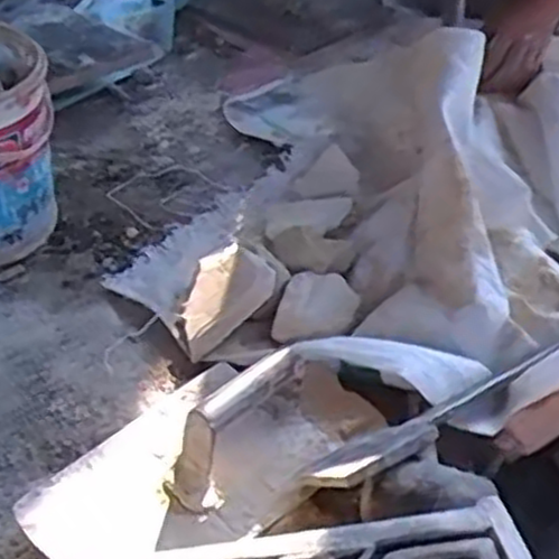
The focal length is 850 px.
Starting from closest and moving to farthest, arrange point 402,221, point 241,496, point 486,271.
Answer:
point 241,496
point 486,271
point 402,221

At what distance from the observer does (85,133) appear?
1.03 metres

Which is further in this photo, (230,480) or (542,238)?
(542,238)

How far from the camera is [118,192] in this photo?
94.8cm

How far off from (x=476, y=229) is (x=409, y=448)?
0.785 feet

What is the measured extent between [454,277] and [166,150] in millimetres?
438

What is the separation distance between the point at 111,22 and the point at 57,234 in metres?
0.46

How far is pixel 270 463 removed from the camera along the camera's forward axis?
64.7cm

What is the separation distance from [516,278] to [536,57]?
43.1 centimetres

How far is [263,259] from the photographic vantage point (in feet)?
2.63

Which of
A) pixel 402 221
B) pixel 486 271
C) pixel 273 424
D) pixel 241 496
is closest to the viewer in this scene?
pixel 241 496

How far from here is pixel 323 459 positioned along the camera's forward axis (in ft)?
2.12

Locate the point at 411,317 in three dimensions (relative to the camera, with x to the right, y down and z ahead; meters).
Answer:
(0.117, 0.034, 0.765)

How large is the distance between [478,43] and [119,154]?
0.43 metres

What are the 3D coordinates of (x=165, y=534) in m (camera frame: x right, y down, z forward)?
(-0.079, 0.176, 0.582)

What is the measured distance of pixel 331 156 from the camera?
0.96m

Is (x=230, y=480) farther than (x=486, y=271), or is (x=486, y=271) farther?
(x=486, y=271)

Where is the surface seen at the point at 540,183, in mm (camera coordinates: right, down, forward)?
(326, -121, 1092)

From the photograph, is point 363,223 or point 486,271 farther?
point 363,223

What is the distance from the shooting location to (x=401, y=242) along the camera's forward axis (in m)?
0.85

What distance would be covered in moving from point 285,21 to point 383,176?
1.099 feet

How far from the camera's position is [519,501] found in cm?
65.1

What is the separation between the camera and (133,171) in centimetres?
98.8
